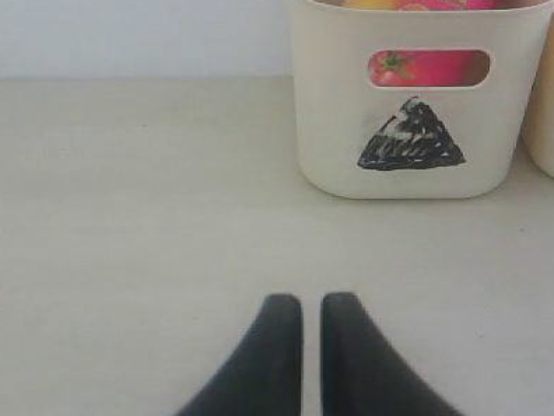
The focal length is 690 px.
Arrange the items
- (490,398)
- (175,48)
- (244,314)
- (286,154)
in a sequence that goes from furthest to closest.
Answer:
1. (175,48)
2. (286,154)
3. (244,314)
4. (490,398)

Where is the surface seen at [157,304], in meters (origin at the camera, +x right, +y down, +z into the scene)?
(-0.070, 0.056, 0.409)

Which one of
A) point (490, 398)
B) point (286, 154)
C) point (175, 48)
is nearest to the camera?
point (490, 398)

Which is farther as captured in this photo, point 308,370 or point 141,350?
point 141,350

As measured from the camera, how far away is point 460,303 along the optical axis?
405mm

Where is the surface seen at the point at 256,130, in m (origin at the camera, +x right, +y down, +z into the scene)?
(-0.017, -0.066, 0.588)

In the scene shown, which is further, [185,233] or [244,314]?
[185,233]

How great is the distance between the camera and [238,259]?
44.3cm

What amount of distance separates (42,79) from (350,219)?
36.9cm

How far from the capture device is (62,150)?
1.848 feet

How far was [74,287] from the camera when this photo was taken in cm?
42.4

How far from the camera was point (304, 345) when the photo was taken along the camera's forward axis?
0.093 m

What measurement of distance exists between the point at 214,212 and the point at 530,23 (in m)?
0.242

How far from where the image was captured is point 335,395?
84mm

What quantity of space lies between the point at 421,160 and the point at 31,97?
378 millimetres

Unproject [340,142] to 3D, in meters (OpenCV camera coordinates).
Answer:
(0.043, -0.044, 0.461)

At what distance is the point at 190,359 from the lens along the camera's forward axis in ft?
1.226

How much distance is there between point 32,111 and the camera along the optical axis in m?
0.621

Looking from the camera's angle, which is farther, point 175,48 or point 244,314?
point 175,48

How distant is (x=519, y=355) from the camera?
0.371m

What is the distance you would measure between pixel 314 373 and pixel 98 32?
2.005ft

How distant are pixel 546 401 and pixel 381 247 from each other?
0.144m

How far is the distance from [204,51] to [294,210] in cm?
25.2
